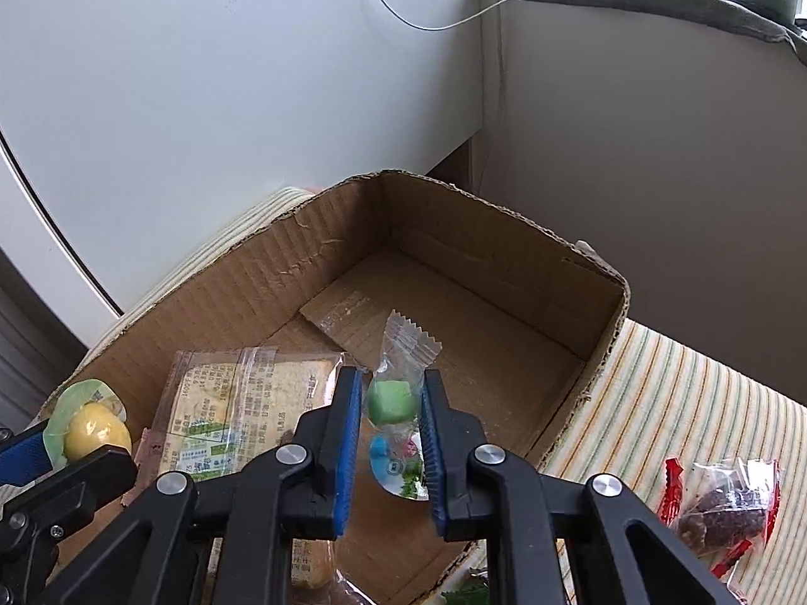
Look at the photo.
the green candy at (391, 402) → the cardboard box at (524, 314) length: 5.0 inches
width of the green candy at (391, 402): 0.5 inches
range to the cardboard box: 8.1 inches
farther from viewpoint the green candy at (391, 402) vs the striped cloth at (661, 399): the striped cloth
